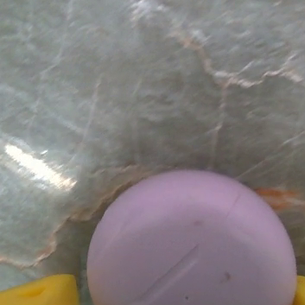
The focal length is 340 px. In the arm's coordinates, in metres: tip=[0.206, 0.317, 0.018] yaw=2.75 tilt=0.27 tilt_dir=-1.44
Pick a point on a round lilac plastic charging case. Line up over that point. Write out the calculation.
Round lilac plastic charging case: pixel (190, 264)
Spot straight below the gripper: (177, 290)
Gap right in the image ~ 0.004 m
Gap up in the image ~ 0.018 m
Image right, in the arm's axes = (cos(yaw), sin(yaw)) = (cos(2.75), sin(2.75)) = (-0.924, 0.382)
Image up, in the arm's axes = (-sin(yaw), cos(yaw)) = (-0.382, -0.924)
Move = gap right * image right + gap up * image up = 0.004 * (-0.924, 0.382) + 0.018 * (-0.382, -0.924) = (-0.011, -0.015) m
Goal = tip + move = (0.206, 0.317) + (-0.011, -0.015) = (0.195, 0.302) m
Distance to move = sqrt((-0.011)**2 + (-0.015)**2) = 0.019 m
Lined up before moving (within 0.02 m)? 0.019 < 0.02, so yes
